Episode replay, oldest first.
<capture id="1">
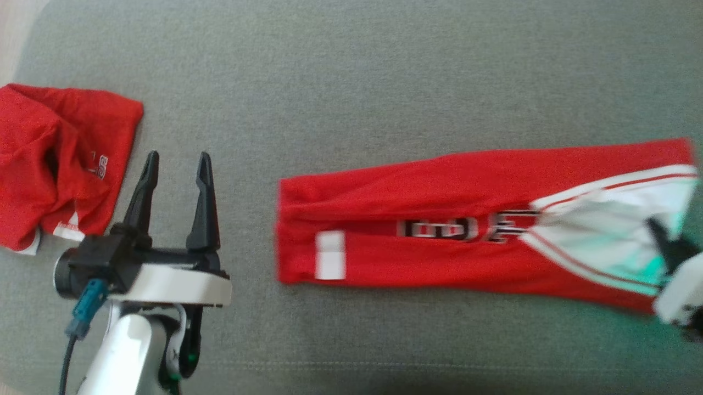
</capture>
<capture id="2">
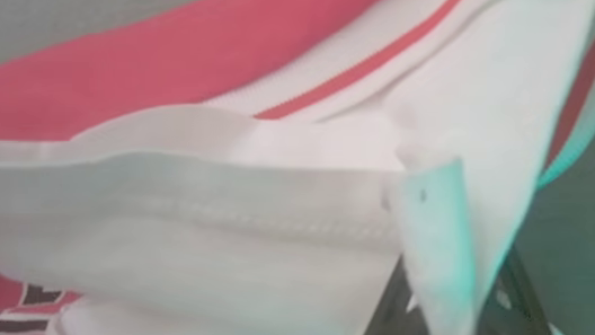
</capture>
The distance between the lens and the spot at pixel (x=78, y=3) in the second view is 25.3 cm.
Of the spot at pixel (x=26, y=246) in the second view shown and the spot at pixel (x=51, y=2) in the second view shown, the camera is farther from the spot at pixel (x=51, y=2) in the second view shown.
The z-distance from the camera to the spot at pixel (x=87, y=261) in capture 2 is 13.0 cm.
